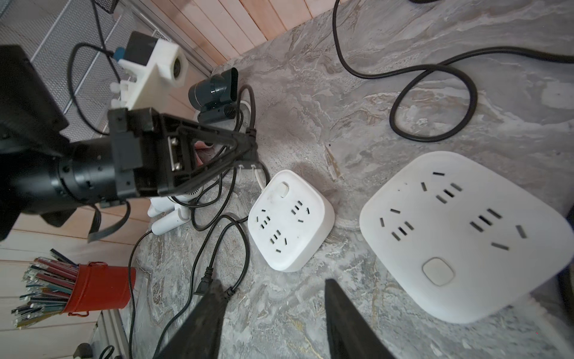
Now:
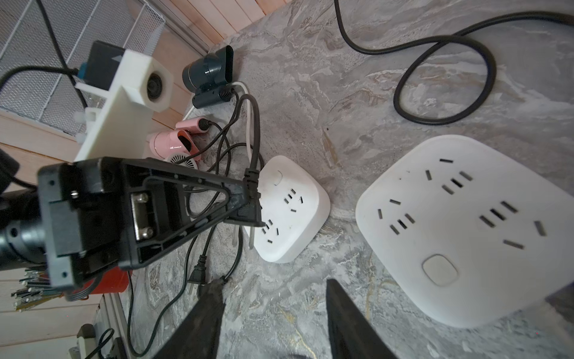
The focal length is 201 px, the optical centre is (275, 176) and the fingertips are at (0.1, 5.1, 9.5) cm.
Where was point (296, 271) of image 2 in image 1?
[304, 279]
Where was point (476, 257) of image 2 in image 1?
[469, 259]
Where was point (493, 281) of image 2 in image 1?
[485, 279]
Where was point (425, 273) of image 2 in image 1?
[425, 275]
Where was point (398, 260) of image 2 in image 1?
[400, 264]
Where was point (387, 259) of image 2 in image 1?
[390, 263]
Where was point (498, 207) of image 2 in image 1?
[485, 214]
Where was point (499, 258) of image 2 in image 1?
[488, 259]
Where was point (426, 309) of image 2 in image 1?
[428, 308]
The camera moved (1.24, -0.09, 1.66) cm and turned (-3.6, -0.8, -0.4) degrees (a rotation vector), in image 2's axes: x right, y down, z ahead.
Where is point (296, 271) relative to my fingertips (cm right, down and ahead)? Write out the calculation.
Same point in image 1: (304, 279)
Lens distortion: small
Without the rotation = (304, 279) rotated by (3.6, 0.8, 0.4) degrees = (305, 264)
Parallax in x = 305 - 296 = 9 px, too small to triangulate
Estimated depth ≈ 22.2 cm
Right of the camera ≈ 2.4 cm
Down from the camera ≈ 9.7 cm
Offset = (right, down, depth) - fingertips = (2.4, 9.7, 22.2) - (0.1, 5.1, 9.5) = (2.3, 4.6, 12.7) cm
Between the fingers? no
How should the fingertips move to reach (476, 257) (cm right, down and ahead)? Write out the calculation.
Same point in image 1: (469, 259)
Lens distortion: small, but non-square pixels can throw off triangulation
Estimated depth ≈ 11.9 cm
Right of the camera ≈ 12.0 cm
Down from the camera ≈ 4.5 cm
Offset = (right, down, depth) - fingertips = (12.0, 4.5, 11.9) - (0.1, 5.1, 9.5) = (11.9, -0.6, 2.4) cm
Between the fingers? no
